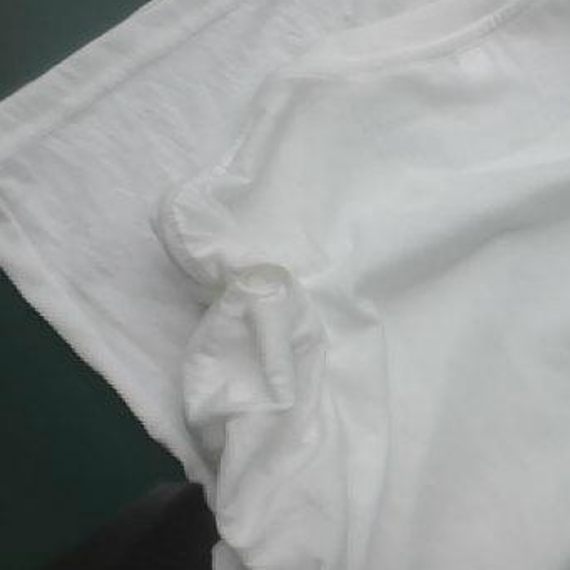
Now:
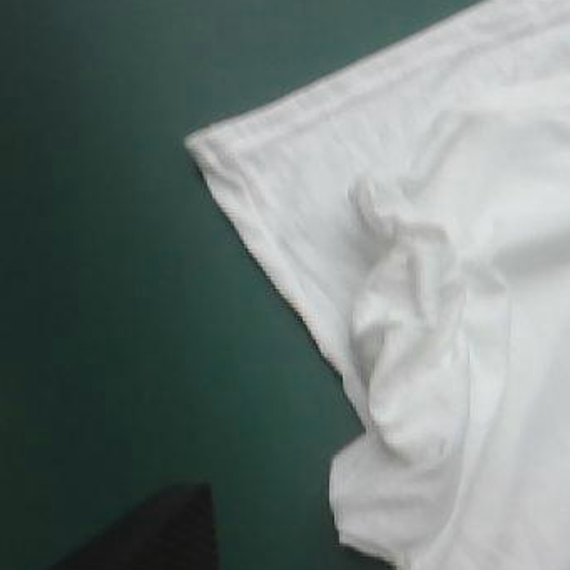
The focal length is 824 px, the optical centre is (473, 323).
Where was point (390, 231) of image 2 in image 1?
[214, 274]
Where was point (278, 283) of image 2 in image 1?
[73, 345]
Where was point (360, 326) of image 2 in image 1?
[194, 409]
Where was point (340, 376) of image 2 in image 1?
[179, 461]
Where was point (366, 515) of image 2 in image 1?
out of view
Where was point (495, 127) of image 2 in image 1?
[339, 93]
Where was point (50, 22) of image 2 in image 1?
out of view
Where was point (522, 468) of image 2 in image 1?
[419, 548]
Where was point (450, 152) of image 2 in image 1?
[283, 136]
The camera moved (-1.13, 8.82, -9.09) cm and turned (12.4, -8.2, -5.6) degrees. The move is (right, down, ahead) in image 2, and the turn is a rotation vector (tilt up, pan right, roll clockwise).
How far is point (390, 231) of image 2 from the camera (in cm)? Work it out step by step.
Same point in image 1: (214, 274)
Lens distortion: small
Without the rotation = (214, 274) rotated by (-12.4, 8.2, 5.6) degrees = (335, 433)
Shift in y = 433 - 231 = 202 px
Pixels from centre = 433 - 323 = 110 px
Depth = (focal length * move down - pixels from centre * move ahead) / shift = (824 * 8.82 - 110 * (-9.09)) / 202 = (7267.68 - (-999.9)) / 202 = 8267.58 / 202 = 40.9 cm
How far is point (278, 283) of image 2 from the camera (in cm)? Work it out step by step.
Same point in image 1: (73, 345)
Lens distortion: small
Without the rotation = (73, 345) rotated by (-12.4, 8.2, 5.6) degrees = (194, 488)
Shift in y = 488 - 283 = 205 px
Pixels from centre = 488 - 323 = 165 px
Depth = (focal length * move down - pixels from centre * move ahead) / shift = (824 * 8.82 - 165 * (-9.09)) / 205 = (7267.68 - (-1499.85)) / 205 = 8767.53 / 205 = 42.8 cm
